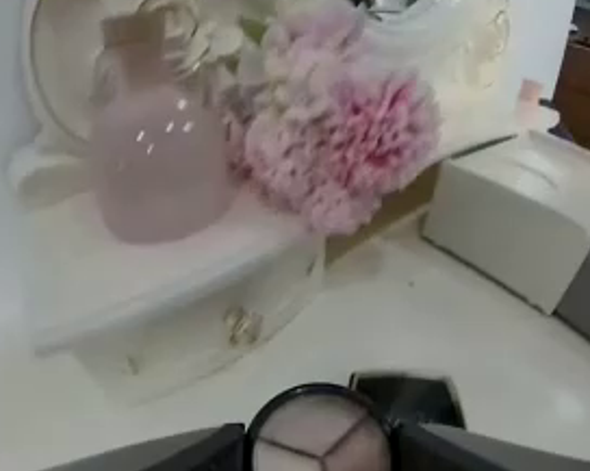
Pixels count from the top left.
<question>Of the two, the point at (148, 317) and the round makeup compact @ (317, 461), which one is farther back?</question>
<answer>The point at (148, 317)</answer>
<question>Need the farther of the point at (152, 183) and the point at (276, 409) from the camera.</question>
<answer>The point at (152, 183)</answer>
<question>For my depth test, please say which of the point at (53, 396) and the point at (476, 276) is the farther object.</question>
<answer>The point at (476, 276)</answer>
